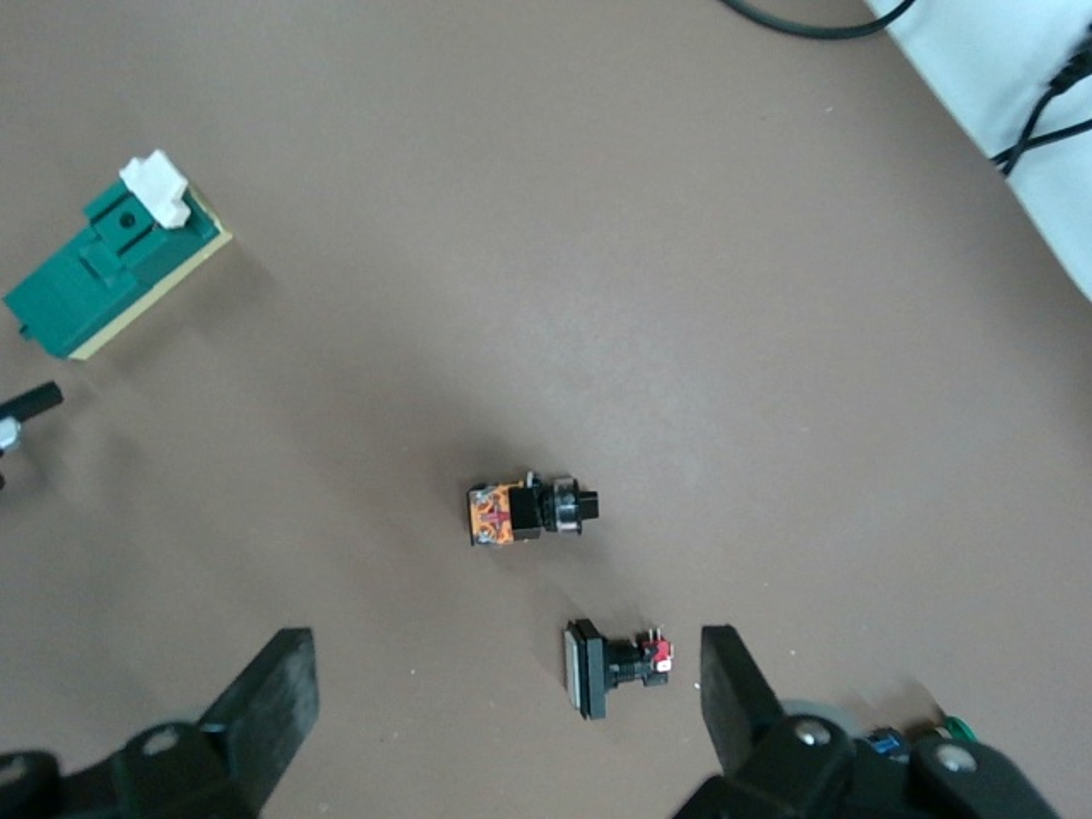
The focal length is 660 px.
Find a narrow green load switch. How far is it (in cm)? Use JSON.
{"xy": [149, 231], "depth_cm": 35.9}
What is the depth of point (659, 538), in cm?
42.2
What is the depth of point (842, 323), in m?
0.422
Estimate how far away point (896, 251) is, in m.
0.421
